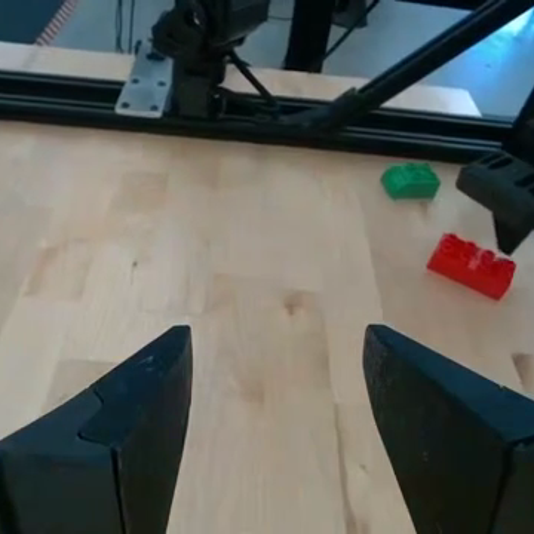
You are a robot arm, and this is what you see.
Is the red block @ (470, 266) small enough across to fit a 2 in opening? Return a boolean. True
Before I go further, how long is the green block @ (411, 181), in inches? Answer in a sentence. The longest side of the green block @ (411, 181) is approximately 2.2 in.
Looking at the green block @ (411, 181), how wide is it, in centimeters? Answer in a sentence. The true width of the green block @ (411, 181) is 3.8 cm.
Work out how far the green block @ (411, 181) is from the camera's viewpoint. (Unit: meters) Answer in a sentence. The depth of the green block @ (411, 181) is 0.466 m.
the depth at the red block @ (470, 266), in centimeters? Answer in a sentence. Measured from the camera, the red block @ (470, 266) is 39.3 cm away.
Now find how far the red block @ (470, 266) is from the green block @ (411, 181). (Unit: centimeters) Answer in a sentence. The estimated distance from the red block @ (470, 266) to the green block @ (411, 181) is 11.2 cm.
